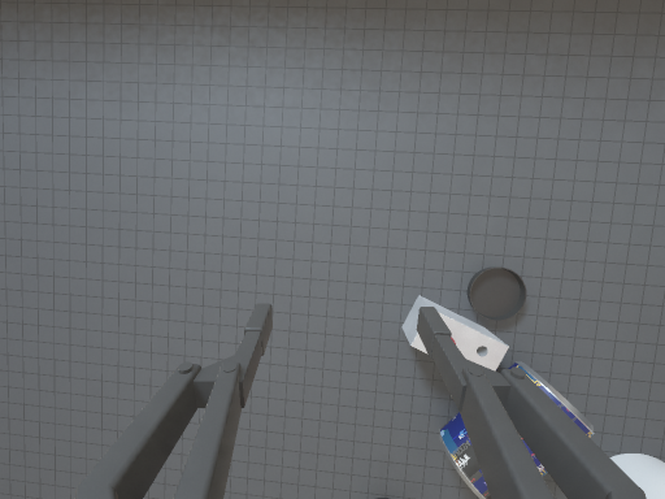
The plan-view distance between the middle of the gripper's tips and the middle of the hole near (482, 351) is 13.2 centimeters.
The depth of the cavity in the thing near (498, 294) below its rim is 0.8 centimeters.
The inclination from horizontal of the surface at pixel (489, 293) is 0 deg.
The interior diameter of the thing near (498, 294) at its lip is 5.2 centimeters.
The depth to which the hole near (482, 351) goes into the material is 1.4 centimeters.
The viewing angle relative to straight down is 6 deg.
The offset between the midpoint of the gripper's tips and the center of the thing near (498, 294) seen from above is 14.8 centimeters.
